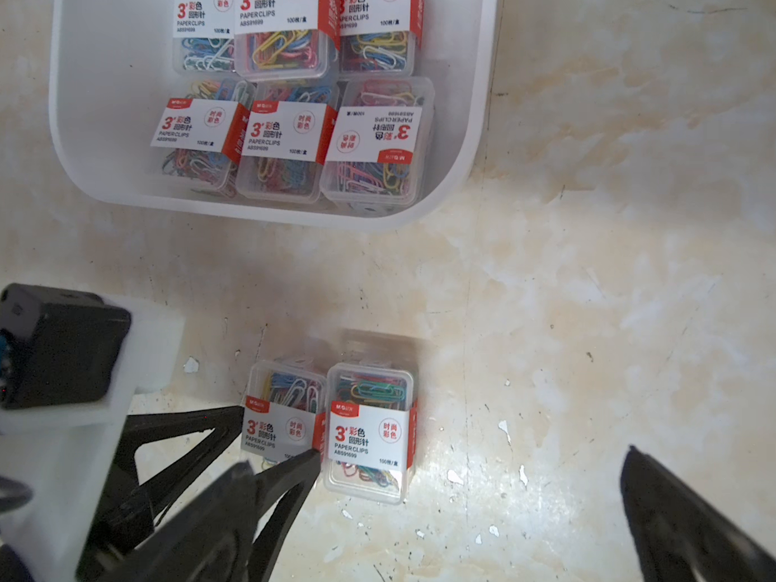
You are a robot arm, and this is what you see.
Operator: What is the fingertip distance to the storage box located at (476, 88)? [centimetres] Number only.
Robot: 13.8
